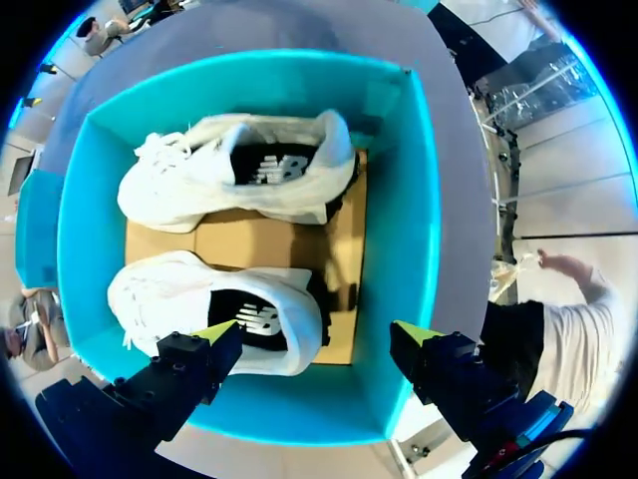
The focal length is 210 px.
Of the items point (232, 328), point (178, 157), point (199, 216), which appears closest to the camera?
point (232, 328)

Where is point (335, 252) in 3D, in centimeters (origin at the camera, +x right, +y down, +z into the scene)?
(2.1, 1.0, 24.4)

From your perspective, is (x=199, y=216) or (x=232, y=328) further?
(x=199, y=216)

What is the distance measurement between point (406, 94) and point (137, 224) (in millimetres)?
369

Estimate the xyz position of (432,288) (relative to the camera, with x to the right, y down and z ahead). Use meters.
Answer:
(0.069, 0.026, 0.111)

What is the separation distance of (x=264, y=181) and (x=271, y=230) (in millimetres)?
64

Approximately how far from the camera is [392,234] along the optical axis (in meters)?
0.17

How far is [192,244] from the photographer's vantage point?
23.7cm

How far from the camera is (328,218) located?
231 millimetres

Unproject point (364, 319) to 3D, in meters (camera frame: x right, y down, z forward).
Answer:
(0.052, 0.082, 0.216)

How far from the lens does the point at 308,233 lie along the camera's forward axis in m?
0.24

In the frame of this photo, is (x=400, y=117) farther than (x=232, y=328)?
Yes

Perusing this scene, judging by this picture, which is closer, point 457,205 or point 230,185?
point 230,185

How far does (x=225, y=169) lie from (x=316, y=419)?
20.7cm

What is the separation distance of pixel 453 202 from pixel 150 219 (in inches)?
15.47

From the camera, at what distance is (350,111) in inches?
6.96

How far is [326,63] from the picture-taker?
116 millimetres

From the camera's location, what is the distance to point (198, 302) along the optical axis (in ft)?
0.49

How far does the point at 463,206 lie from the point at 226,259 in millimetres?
340

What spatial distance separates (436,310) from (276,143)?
11.64 inches

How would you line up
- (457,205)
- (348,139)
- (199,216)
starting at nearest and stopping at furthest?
(348,139) → (199,216) → (457,205)

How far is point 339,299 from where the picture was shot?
24.3cm

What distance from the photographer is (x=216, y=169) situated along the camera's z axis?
0.13 metres
